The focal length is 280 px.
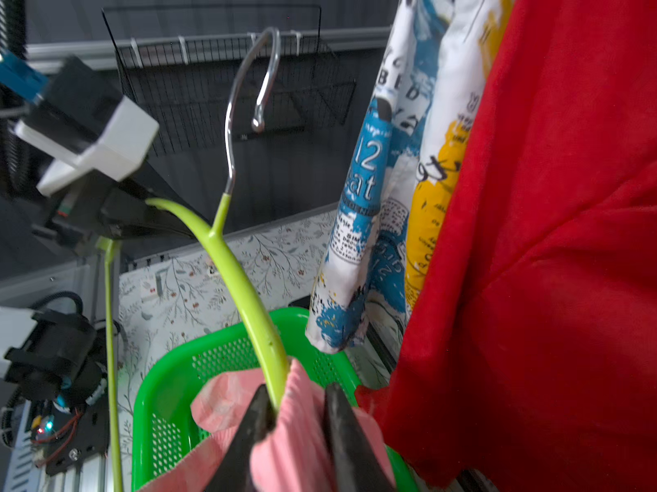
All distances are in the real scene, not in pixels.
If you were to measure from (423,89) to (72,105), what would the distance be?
0.19 m

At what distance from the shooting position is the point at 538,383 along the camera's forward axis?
19.0 cm

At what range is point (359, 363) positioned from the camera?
0.47 meters

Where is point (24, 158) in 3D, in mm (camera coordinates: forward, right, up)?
(155, -193, 52)

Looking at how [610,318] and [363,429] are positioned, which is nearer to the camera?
[363,429]

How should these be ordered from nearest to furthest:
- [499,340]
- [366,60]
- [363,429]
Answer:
[363,429] < [499,340] < [366,60]

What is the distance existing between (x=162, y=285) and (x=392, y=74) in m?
0.56

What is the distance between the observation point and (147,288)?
0.52m

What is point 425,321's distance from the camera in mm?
195

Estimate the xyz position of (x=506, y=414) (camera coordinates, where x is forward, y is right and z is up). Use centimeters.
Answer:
(23.2, 13.7, -12.3)

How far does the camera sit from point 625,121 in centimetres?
10.9

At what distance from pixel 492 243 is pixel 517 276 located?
2.1 centimetres

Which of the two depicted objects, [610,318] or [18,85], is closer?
[18,85]

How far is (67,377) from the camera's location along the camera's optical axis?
0.32 meters

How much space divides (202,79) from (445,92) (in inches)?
19.14

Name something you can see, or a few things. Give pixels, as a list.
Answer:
- lime-green hanger (244, 290)
- bare metal hook (265, 85)

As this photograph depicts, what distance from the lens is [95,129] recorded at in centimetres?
11.5

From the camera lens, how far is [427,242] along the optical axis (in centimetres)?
21.3
